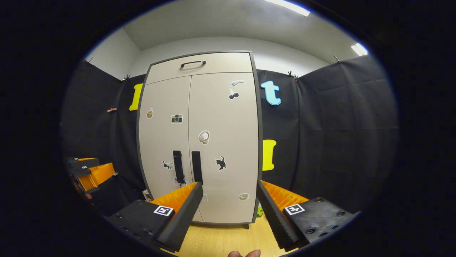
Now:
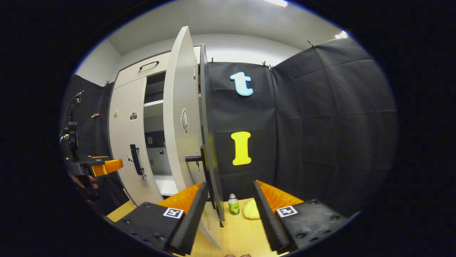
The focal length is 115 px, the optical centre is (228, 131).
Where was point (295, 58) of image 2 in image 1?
[321, 71]
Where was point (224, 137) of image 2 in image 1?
hidden
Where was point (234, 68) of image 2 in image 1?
[264, 76]
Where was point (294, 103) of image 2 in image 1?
[316, 115]
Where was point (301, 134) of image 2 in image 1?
[320, 145]
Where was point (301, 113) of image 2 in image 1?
[322, 126]
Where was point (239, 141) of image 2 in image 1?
[266, 148]
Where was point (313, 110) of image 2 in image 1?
[332, 123]
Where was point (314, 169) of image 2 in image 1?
[327, 177]
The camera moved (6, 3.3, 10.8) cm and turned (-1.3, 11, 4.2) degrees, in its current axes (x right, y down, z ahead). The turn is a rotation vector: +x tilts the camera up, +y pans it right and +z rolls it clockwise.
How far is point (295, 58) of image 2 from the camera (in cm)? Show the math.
Match in image 1: (321, 71)
Lens distortion: too large to triangulate
Estimated depth ~ 67.1 cm
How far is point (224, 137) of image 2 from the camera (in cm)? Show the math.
Match in image 1: hidden, so can't triangulate
Estimated depth ~ 84.1 cm
